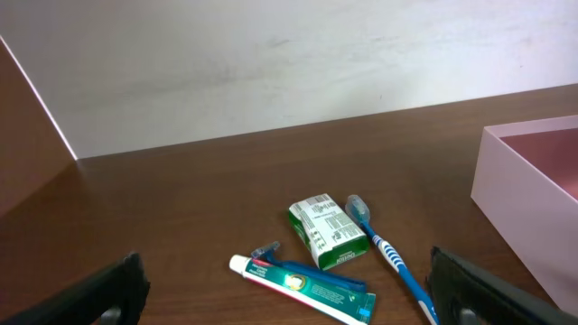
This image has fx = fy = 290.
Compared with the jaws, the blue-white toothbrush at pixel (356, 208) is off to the right.
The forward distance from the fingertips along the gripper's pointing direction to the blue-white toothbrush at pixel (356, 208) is 21.4 cm.
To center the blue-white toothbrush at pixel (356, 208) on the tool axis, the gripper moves 7.8 cm to the right and 12.5 cm down.
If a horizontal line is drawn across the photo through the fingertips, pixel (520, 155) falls above it.
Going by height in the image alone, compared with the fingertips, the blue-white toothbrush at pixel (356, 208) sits higher.
